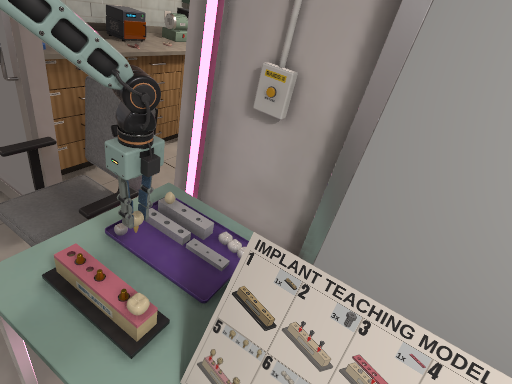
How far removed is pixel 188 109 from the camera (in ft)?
3.233

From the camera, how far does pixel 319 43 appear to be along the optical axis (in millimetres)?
707

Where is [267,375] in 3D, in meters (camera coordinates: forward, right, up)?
(0.496, 0.019, -0.296)

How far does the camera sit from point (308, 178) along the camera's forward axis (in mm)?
852

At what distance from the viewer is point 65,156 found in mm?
2190

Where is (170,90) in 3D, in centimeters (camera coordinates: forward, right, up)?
(276.4, -76.7, 91.1)

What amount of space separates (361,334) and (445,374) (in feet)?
0.374

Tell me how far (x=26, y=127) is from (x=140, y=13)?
1449 millimetres

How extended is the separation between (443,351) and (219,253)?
54.1cm

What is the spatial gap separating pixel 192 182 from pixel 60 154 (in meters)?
1.608

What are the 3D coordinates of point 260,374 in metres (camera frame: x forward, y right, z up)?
(0.500, 0.007, -0.296)

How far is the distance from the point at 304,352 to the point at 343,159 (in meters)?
0.435

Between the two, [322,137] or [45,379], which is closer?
[322,137]

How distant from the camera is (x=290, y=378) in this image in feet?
1.588

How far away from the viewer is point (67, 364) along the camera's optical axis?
0.535 metres

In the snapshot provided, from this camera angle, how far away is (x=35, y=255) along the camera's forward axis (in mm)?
702

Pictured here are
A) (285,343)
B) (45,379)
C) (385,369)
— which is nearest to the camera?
(385,369)

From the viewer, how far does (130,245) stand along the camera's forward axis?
782 millimetres

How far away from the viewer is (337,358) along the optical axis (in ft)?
1.522

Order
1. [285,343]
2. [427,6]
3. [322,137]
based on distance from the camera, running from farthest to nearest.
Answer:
[322,137]
[427,6]
[285,343]

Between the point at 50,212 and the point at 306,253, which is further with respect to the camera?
the point at 50,212

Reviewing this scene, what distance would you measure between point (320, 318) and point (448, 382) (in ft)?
0.597

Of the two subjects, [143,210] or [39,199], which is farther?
[39,199]
